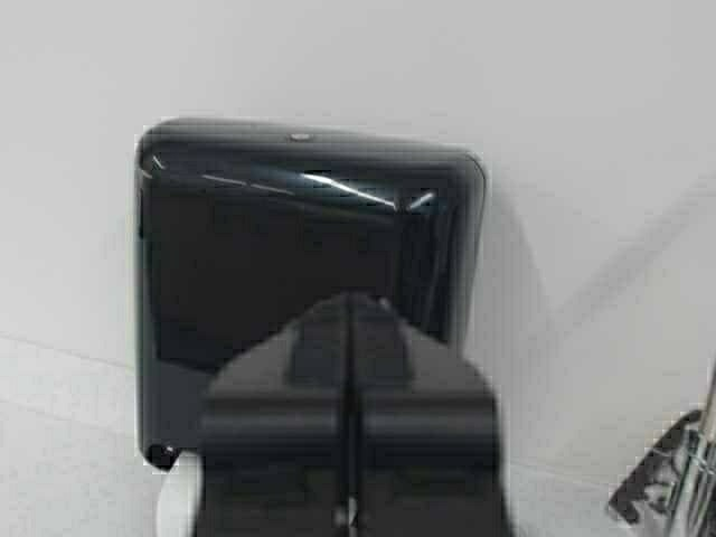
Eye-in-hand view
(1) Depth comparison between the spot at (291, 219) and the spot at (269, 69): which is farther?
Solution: the spot at (269, 69)
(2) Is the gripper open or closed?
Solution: Looks closed
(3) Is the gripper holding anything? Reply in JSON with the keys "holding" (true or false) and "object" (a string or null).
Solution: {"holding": false, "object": null}
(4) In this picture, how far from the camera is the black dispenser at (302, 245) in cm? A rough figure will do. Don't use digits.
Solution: sixty centimetres
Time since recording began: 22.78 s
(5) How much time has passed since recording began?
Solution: 22.78 s
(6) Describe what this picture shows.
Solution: A dark robot gripper is in front of a glossy black box-like unit against a white wall, with some thin sticks and a black-and-white patterned object at the lower right.
